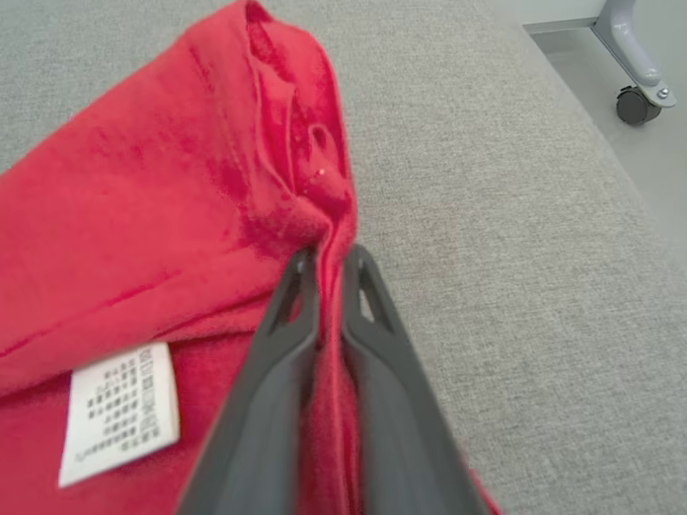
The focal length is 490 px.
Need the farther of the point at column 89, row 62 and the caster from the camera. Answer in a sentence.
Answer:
I think the caster.
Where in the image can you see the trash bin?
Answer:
The camera can't see the trash bin from here.
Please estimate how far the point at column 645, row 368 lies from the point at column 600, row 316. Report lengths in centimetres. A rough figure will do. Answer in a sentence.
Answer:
I get 2 cm.
